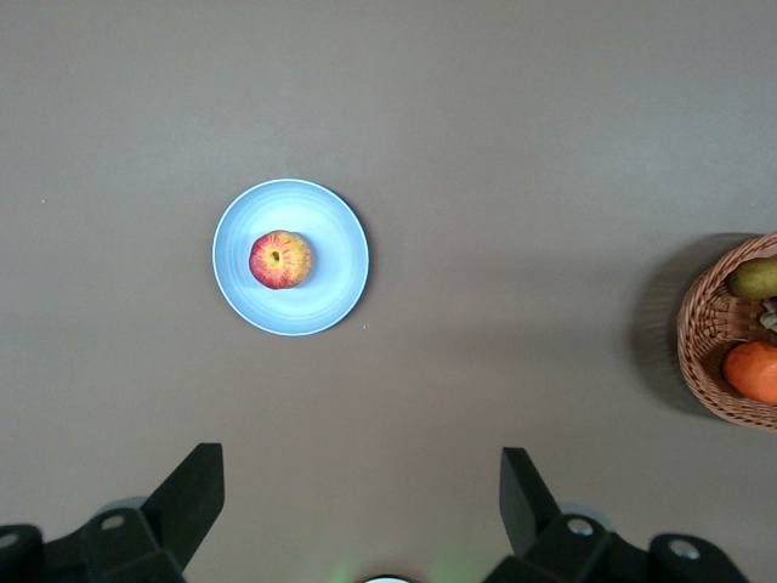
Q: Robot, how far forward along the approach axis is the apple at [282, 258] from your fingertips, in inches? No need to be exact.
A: Something like 16 in.
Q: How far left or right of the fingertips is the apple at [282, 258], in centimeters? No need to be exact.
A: Around 12 cm to the left.
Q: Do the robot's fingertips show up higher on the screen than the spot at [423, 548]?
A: Yes.
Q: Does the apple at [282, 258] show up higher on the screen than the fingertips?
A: Yes.
